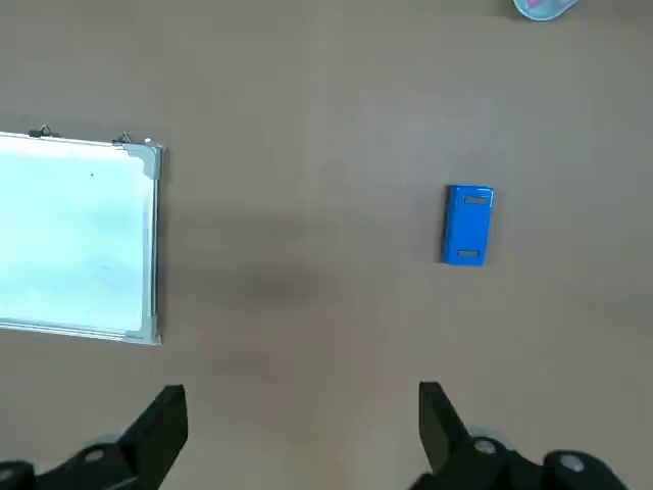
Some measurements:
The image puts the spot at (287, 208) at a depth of 0.568 m.
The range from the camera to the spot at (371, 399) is 0.612 m.
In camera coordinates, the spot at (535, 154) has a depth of 0.543 m.
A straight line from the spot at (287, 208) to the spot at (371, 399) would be 0.321 m long.
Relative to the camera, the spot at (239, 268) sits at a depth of 0.586 m.
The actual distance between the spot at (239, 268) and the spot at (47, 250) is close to 0.287 m.
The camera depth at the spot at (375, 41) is 0.526 m.
